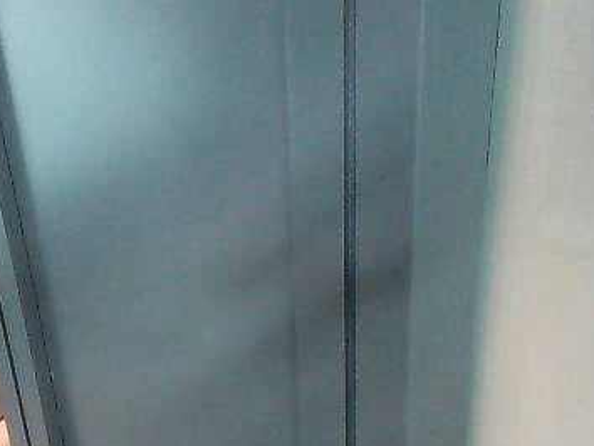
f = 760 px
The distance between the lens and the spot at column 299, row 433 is 0.38 m.
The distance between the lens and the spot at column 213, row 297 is 0.38 m.
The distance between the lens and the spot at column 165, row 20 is 0.32 m.
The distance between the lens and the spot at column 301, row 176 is 0.32 m.
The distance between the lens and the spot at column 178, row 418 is 0.43 m.
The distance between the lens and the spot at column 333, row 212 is 0.31 m.
